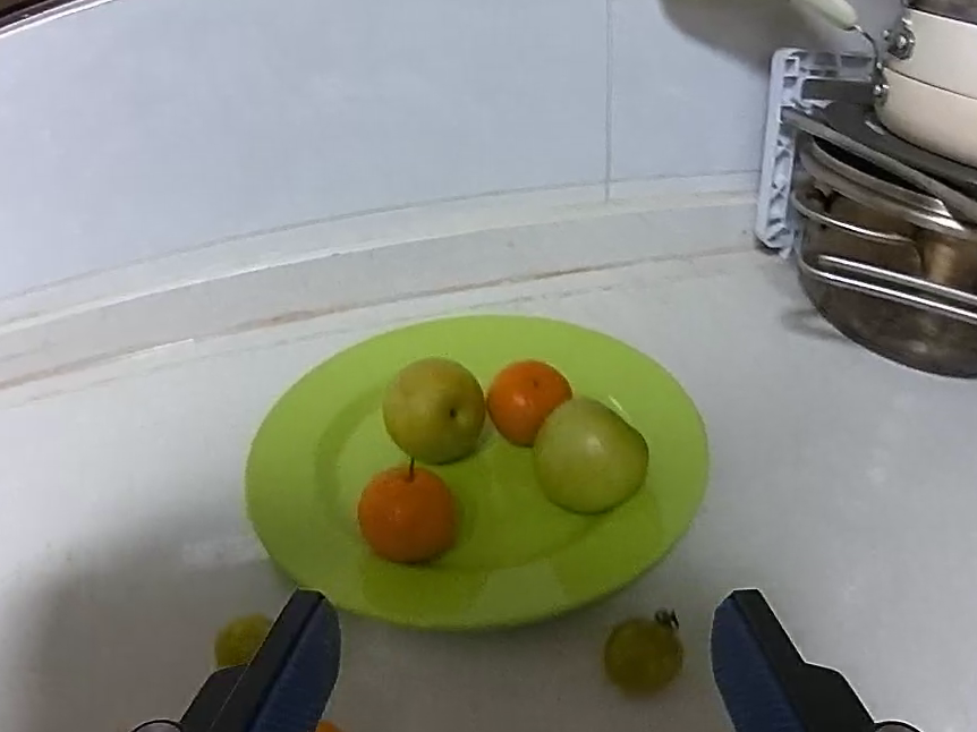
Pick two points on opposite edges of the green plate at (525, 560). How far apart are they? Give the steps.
Real size ≈ 21.6 cm
Edges: (245, 487), (707, 456)
Apparent size = √((707 − 245)² + (487 − 456)²) = 463 px
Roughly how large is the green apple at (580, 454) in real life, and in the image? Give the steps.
Real size ≈ 4.8 cm
Edges: (543, 423), (630, 496)
Apparent size = √((630 − 543)² + (496 − 423)²) = 114 px
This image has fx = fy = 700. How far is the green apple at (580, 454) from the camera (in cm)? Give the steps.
Depth = focal length × real size / apparent size = 700 × 4.8 / 114 = 29.5 cm
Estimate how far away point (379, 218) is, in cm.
46.3
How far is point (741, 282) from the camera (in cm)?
49.4
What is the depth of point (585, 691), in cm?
24.5
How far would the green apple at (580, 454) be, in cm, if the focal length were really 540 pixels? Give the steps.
Depth = focal length × real size / apparent size = 540 × 4.8 / 114 = 22.7 cm
